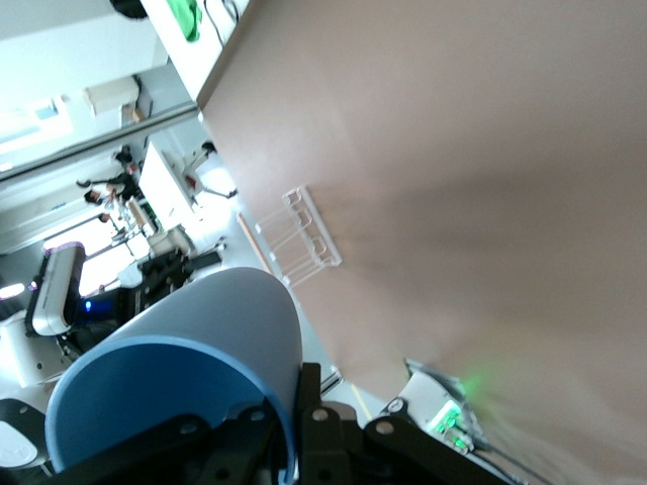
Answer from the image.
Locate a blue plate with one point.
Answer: Not in this picture.
Where in the image can you see the cup?
Answer: (191, 384)
Distance from camera: which is greater, the surface at (259, 108) or the rack at (302, 237)?
Answer: rack at (302, 237)
What's the distance from my viewpoint to the surface at (314, 245), in inches?
Answer: 44.0
